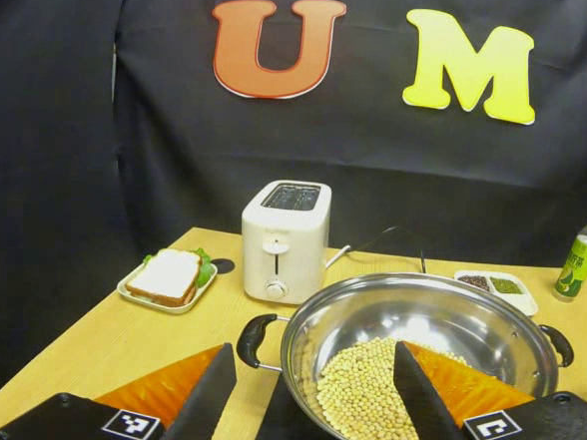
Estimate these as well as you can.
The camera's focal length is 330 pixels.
The distance between the lens and the surface at (484,109) is 57.2 centimetres.
The pot at (404,308) is at a depth of 34.8 centimetres.
From the camera's viewpoint, the closer of the surface at (249,1) and the surface at (500,412) is the surface at (500,412).
The vector from the surface at (484,109) to the pot at (404,308) has a length of 54.0 centimetres.
The surface at (519,208) and the surface at (562,188) are 14.5 centimetres apart.
The surface at (500,412) and the surface at (249,1) sit about 81.0 centimetres from each other.
The surface at (322,27) is at a depth of 56.7 centimetres.
